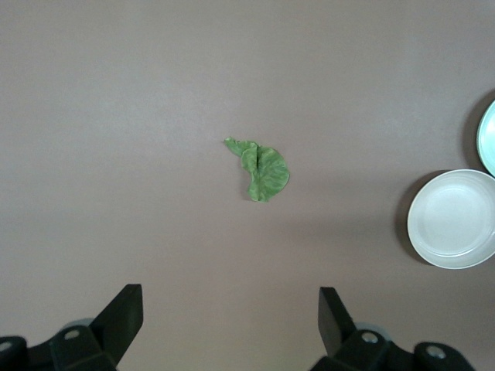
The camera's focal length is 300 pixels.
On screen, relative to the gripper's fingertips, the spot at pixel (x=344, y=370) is lower.
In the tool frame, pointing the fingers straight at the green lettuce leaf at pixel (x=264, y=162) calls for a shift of 3.7 cm to the right and 7.6 cm up.
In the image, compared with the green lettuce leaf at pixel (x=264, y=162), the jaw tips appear lower.
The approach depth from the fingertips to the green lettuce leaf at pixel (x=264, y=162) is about 42.7 cm.
